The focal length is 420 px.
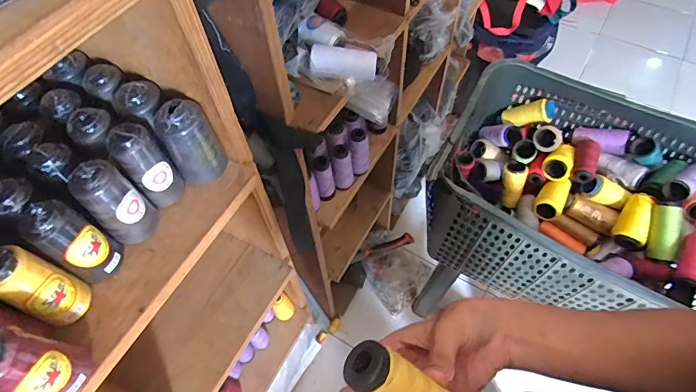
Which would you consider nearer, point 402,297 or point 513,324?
point 513,324

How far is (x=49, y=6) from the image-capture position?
0.829ft

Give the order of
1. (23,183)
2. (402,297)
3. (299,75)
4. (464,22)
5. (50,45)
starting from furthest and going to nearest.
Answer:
1. (402,297)
2. (464,22)
3. (299,75)
4. (23,183)
5. (50,45)

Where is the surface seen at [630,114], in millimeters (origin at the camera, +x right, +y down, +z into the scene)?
(587, -169, 863)

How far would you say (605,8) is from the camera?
2.217 metres

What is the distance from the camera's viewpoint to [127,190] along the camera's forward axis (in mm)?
433

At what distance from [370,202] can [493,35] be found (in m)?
0.747

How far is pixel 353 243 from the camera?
121.1cm

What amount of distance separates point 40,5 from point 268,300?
614mm

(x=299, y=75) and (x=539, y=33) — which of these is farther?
(x=539, y=33)

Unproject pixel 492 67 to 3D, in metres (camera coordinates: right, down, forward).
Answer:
(0.301, -0.267, 0.866)

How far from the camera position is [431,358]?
0.979ft

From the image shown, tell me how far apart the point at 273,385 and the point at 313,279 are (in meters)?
0.290

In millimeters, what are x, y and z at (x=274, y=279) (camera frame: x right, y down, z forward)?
(-138, 157, 782)

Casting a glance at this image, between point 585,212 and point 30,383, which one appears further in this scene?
point 585,212

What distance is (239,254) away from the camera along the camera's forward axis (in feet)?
2.684

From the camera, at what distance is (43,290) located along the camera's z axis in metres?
0.386

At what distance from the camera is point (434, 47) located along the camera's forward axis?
1057 millimetres

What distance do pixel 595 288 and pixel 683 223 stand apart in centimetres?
23.2

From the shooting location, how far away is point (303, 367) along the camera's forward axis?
127.4 centimetres

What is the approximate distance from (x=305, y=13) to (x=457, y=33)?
644 millimetres

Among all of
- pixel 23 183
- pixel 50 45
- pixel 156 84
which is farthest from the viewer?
pixel 156 84

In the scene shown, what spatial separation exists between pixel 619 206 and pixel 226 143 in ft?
2.592
